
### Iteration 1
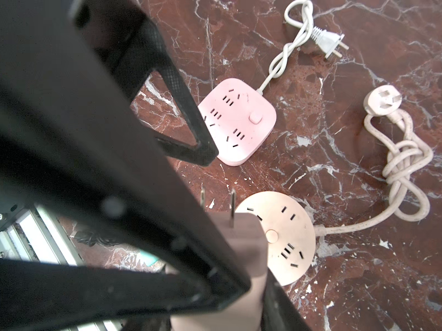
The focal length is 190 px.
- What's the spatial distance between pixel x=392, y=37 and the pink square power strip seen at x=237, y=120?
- roughly 28.9 centimeters

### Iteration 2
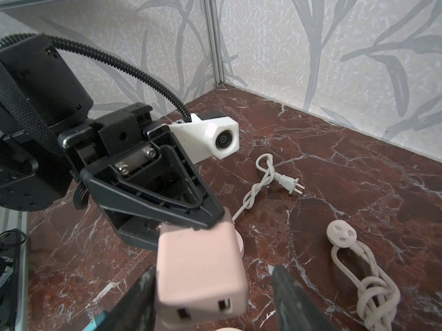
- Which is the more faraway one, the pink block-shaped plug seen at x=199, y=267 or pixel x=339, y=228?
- pixel x=339, y=228

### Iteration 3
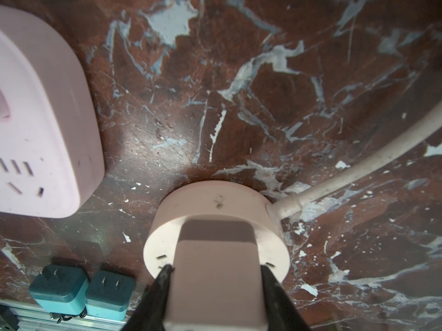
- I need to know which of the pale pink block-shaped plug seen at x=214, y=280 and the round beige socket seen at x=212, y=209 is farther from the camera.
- the round beige socket
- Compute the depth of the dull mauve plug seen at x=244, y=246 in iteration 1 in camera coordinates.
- roughly 7.1 centimeters
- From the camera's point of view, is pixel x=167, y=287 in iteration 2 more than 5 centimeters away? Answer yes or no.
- yes
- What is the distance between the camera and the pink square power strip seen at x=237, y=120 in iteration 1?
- roughly 25.5 centimeters
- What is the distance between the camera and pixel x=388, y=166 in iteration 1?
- roughly 24.0 centimeters
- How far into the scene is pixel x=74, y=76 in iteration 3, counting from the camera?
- roughly 8.4 centimeters
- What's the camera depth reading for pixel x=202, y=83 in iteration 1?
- roughly 30.5 centimeters
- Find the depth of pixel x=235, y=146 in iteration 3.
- roughly 11.4 centimeters
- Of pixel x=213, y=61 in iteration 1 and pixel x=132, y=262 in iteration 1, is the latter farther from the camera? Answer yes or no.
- no
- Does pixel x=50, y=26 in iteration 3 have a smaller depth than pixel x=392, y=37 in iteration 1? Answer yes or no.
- yes
